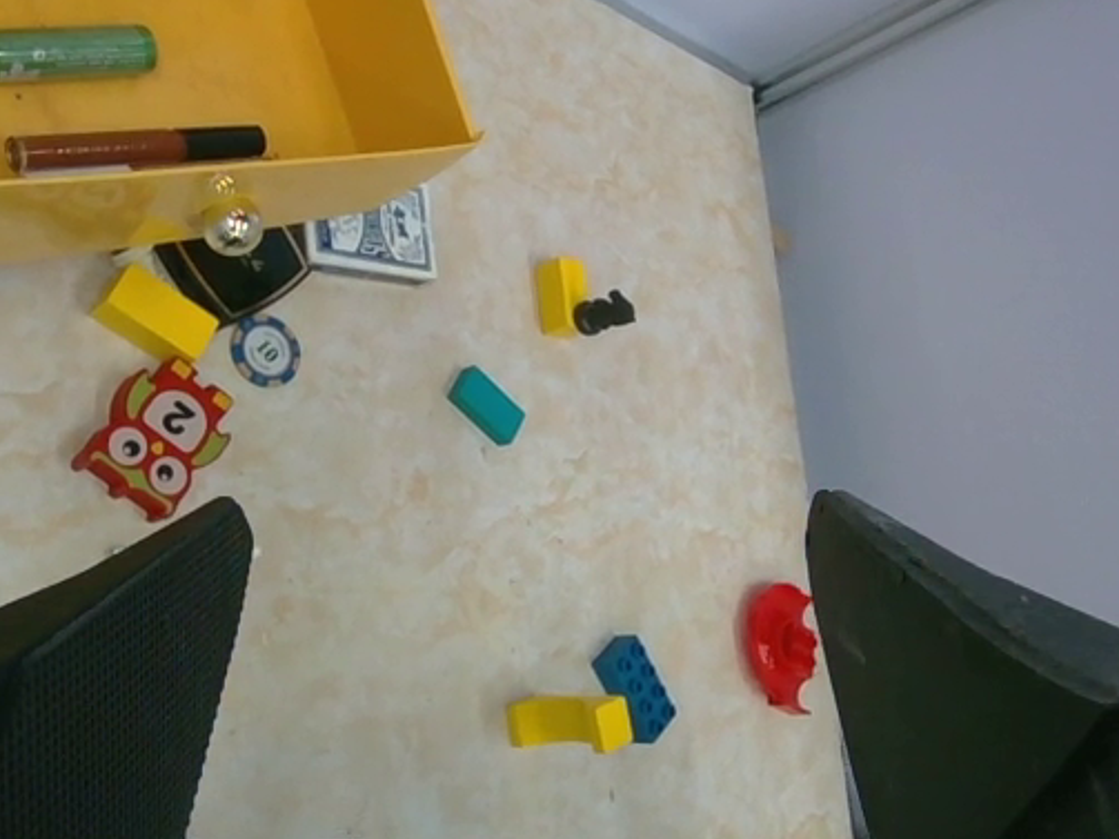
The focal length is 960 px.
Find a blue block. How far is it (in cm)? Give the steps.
Position in the image: (626, 673)
Edge pixels: (610, 642), (658, 735)
Apparent size = sqrt((658 - 610)^2 + (735 - 642)^2) = 105 px
Real size ≈ 6.9 cm
Depth = focal length * real size / apparent size = 960 * 6.9 / 105 = 63.1 cm
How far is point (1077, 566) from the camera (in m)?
0.752
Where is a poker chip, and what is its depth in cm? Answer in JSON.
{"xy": [265, 350], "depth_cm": 51.7}
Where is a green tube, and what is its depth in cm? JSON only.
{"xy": [43, 54], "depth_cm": 35.1}
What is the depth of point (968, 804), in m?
0.094
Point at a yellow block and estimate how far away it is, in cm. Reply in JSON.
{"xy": [548, 722], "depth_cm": 56.3}
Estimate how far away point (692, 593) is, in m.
0.718
